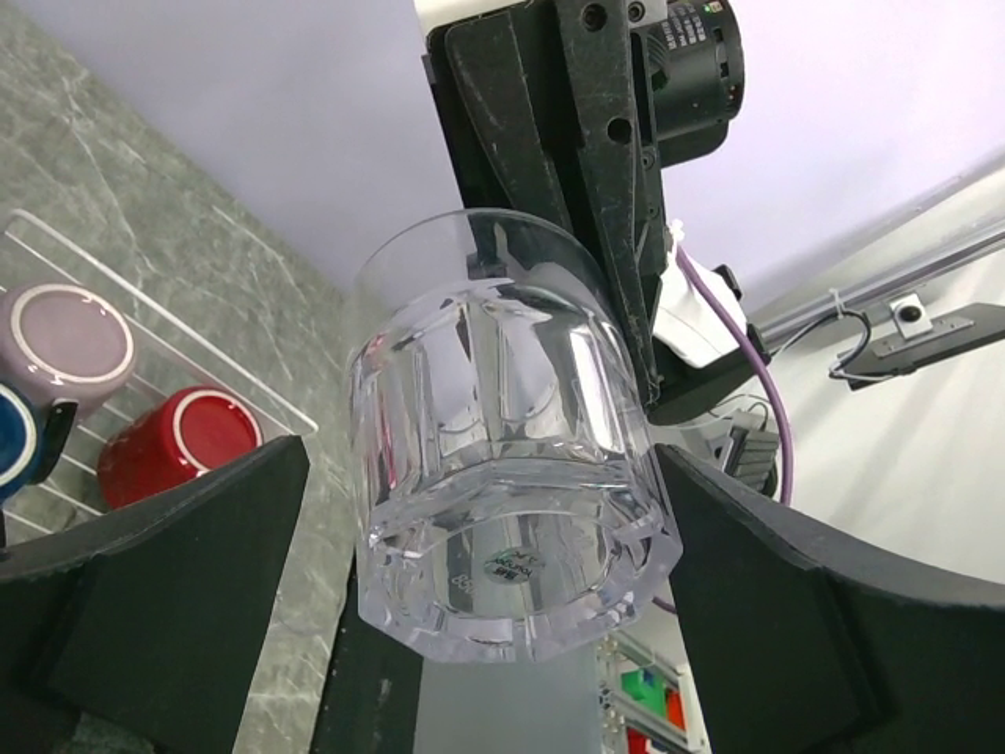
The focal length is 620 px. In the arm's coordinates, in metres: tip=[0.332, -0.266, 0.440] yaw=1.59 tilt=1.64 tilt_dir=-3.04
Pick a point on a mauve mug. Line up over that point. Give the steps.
Mauve mug: pixel (68, 346)
Spot straight below the gripper: (476, 454)
Offset right in the picture ≈ -0.069 m
Offset up in the picture ≈ 0.188 m
Picture right, in the arm's axes = (cos(yaw), sin(yaw)) = (cos(1.59), sin(1.59)) = (-0.019, 1.000)
Picture up, in the arm's axes = (-sin(yaw), cos(yaw)) = (-1.000, -0.019)
Move = offset right × picture right + offset up × picture up = -0.069 × (-0.019, 1.000) + 0.188 × (-1.000, -0.019) = (-0.187, -0.073) m
Target = tip + move = (0.332, -0.266) + (-0.187, -0.073) = (0.145, -0.339) m
Distance to move = √((-0.187)² + (-0.073)²) = 0.201 m
Lined up already (within 0.02 m)? 0.201 ≥ 0.02, so no
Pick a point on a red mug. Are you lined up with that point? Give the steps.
Red mug: pixel (200, 428)
Spot straight below the gripper: (476, 454)
Offset right in the picture ≈ 0.026 m (measured in the arm's xy plane; from this camera angle, the point appears left of the landing spot)
Offset up in the picture ≈ 0.189 m
Picture right, in the arm's axes = (cos(yaw), sin(yaw)) = (cos(1.59), sin(1.59)) = (-0.019, 1.000)
Picture up, in the arm's axes = (-sin(yaw), cos(yaw)) = (-1.000, -0.019)
Move = offset right × picture right + offset up × picture up = 0.026 × (-0.019, 1.000) + 0.189 × (-1.000, -0.019) = (-0.189, 0.022) m
Target = tip + move = (0.332, -0.266) + (-0.189, 0.022) = (0.143, -0.244) m
Distance to move = √((-0.189)² + 0.022²) = 0.190 m
Lined up (within 0.02 m)? 0.190 ≥ 0.02, so no
